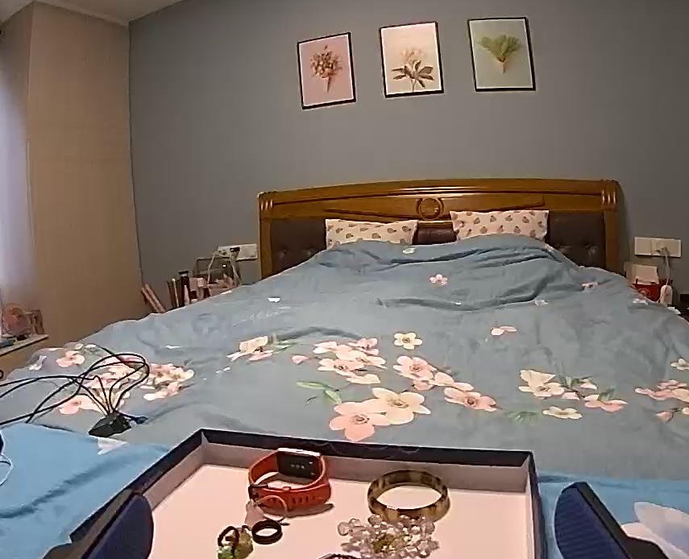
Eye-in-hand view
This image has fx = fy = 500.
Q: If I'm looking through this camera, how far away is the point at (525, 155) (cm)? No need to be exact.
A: From the lens, the point at (525, 155) is about 222 cm away.
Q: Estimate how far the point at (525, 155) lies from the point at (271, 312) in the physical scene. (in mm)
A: Measured in 3D, the distance from the point at (271, 312) to the point at (525, 155) is 1538 mm.
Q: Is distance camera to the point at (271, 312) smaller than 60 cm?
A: Nope
